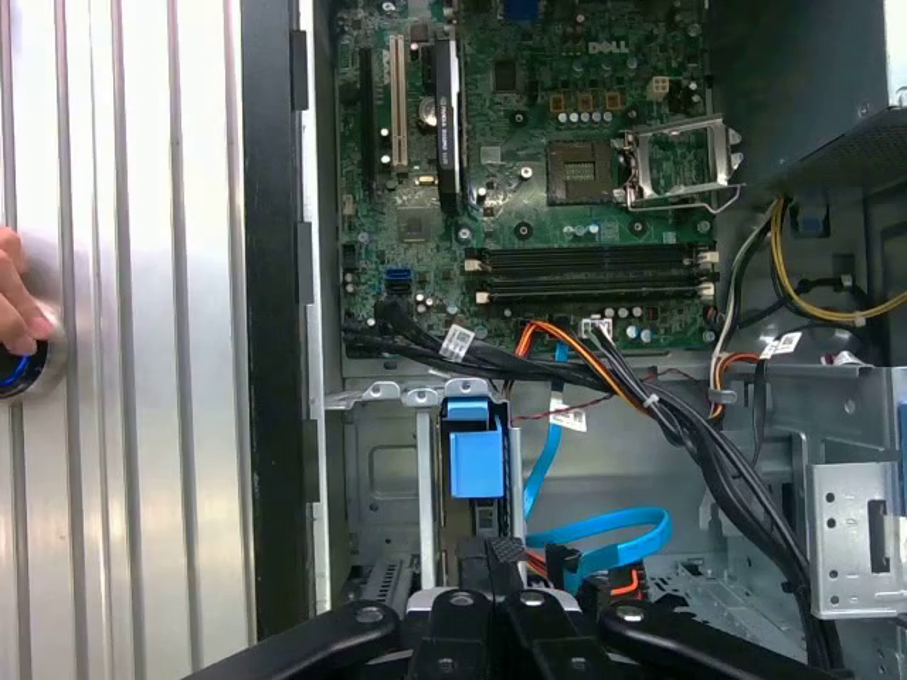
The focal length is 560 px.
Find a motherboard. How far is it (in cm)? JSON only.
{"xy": [525, 163], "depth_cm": 36.9}
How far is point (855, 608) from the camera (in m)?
0.217
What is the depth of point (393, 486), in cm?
37.9
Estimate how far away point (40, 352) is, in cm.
36.8
